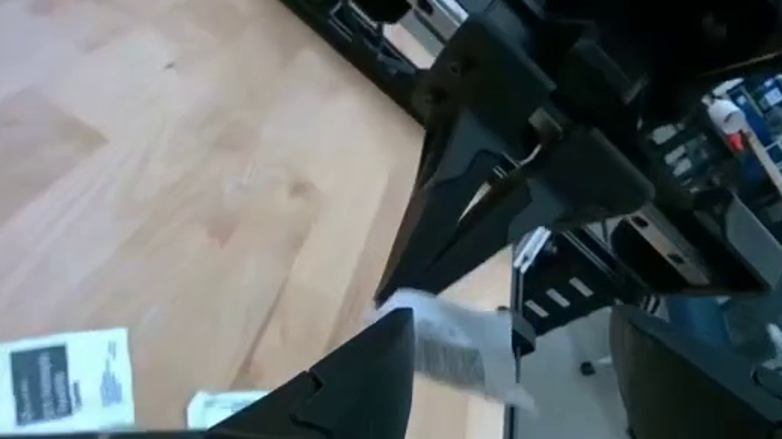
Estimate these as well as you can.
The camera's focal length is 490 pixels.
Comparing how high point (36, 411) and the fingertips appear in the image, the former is lower.
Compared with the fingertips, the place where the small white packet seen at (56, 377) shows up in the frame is lower.
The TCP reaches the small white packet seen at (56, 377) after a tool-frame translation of 0.202 m left, 0.084 m down and 0.093 m forward.
